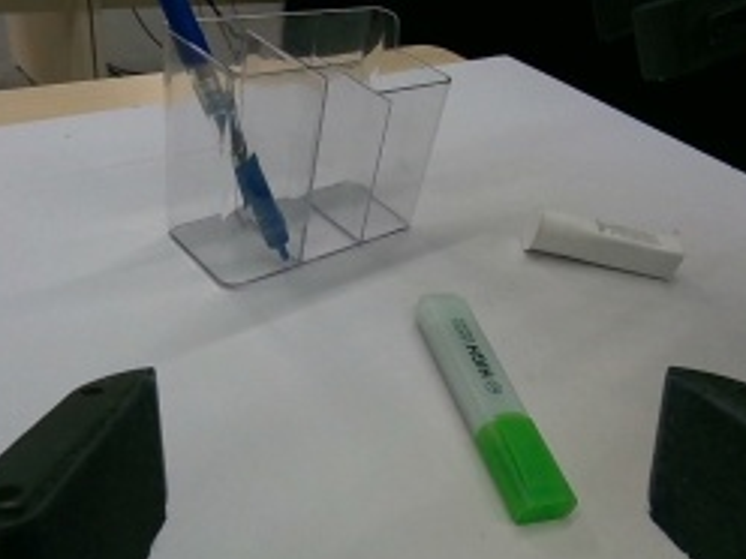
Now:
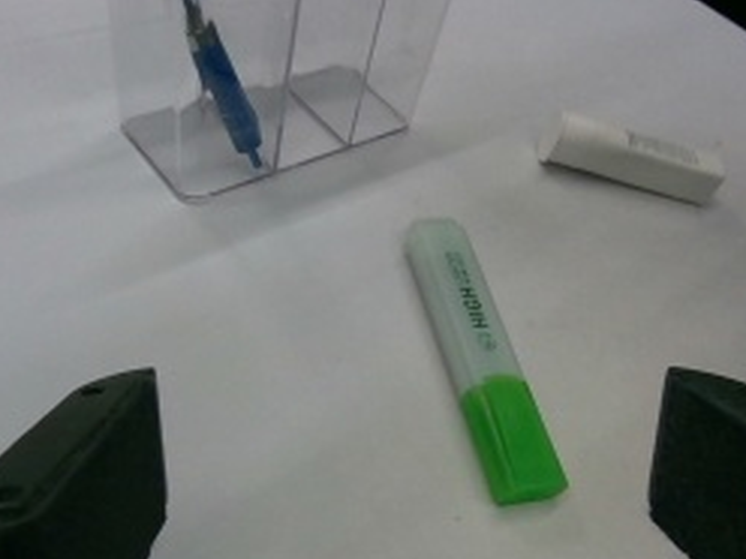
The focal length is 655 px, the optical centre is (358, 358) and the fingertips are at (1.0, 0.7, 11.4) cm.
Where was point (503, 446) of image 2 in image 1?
[518, 473]
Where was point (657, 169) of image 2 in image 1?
[625, 251]
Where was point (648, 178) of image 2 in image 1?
[619, 259]
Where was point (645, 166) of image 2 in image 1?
[614, 249]
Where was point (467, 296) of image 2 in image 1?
[473, 352]
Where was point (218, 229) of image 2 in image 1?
[254, 309]
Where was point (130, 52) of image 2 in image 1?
[180, 173]
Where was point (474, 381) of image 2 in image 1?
[485, 419]
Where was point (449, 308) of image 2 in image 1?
[458, 362]
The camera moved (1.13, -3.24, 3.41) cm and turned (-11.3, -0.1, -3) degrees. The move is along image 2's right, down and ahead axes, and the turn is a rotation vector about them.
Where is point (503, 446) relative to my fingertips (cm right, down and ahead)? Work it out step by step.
In image 1: (518, 473)
Lens distortion: small
Without the rotation = (518, 473) rotated by (11.3, 0.1, 3) degrees = (514, 351)
Parallax in y = 351 - 446 = -95 px
Pixels from centre = 351 - 358 = -7 px
Depth = (focal length × move down - pixels from centre × move ahead) / parallax = (655 × (-3.24) - (-7) × 3.41) / (-95) = (-2122.2 - (-23.87)) / (-95) = -2098.33 / (-95) = 22.1 cm
Right of the camera = (x - centre x) × depth / focal length = (503 - 358) × 22.1 / 655 = 4.9 cm
Down from the camera = (y - centre y) × depth / focal length = (446 - 358) × 22.1 / 655 = 3.0 cm
From the fingertips = (right, down, depth) - fingertips = (4.9, 3.0, 22.1) - (1.0, 0.7, 11.4) = (3.9, 2.3, 10.7) cm
Between the fingers? no
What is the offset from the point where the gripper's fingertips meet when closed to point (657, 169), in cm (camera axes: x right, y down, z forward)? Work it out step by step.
In image 1: (625, 251)
Lens distortion: small
Without the rotation = (625, 251) rotated by (11.3, 0.1, 3) degrees = (649, 127)
Parallax in y = 127 - 169 = -42 px
Pixels from centre = 127 - 358 = -231 px
Depth = (focal length × move down - pixels from centre × move ahead) / parallax = (655 × (-3.24) - (-231) × 3.41) / (-42) = (-2122.2 - (-787.71)) / (-42) = -1334.49 / (-42) = 31.8 cm
Right of the camera = (x - centre x) × depth / focal length = (657 - 358) × 31.8 / 655 = 14.5 cm
Down from the camera = (y - centre y) × depth / focal length = (169 - 358) × 31.8 / 655 = -9.2 cm
From the fingertips = (right, down, depth) - fingertips = (14.5, -9.2, 31.8) - (1.0, 0.7, 11.4) = (13.5, -9.9, 20.4) cm
Between the fingers? no
